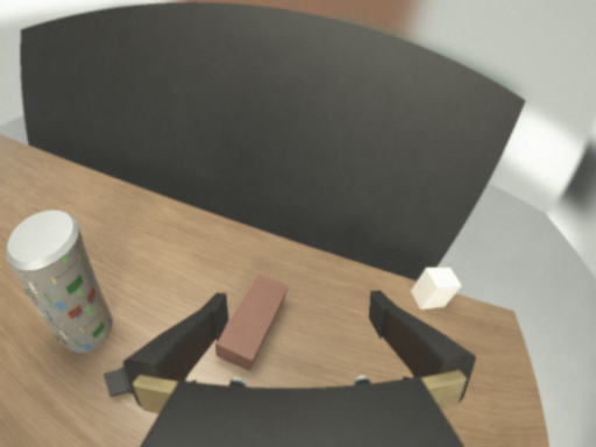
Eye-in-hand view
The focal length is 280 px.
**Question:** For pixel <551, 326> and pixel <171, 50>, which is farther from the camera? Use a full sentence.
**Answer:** Between pixel <551, 326> and pixel <171, 50>, the one lying at greater depth is pixel <551, 326>.

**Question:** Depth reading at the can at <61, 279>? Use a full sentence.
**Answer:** The can at <61, 279> appears at a camera distance of 5.6in.

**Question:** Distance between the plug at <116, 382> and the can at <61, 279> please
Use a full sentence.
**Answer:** As the crow flies, the plug at <116, 382> to the can at <61, 279> is 4.0in.

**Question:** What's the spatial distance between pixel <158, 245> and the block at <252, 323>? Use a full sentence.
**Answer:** Pixel <158, 245> and the block at <252, 323> are 6.8in apart.

